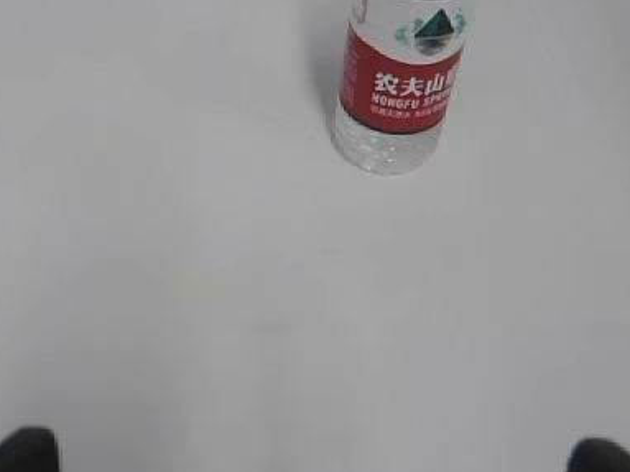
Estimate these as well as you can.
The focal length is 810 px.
Euclidean distance the spot at pixel <418, 0> to the spot at pixel <502, 328> (m)	0.16
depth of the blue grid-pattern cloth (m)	No blue grid-pattern cloth in view
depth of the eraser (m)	No eraser in view
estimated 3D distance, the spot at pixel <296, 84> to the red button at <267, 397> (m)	Red button not found
bottle in view	Yep
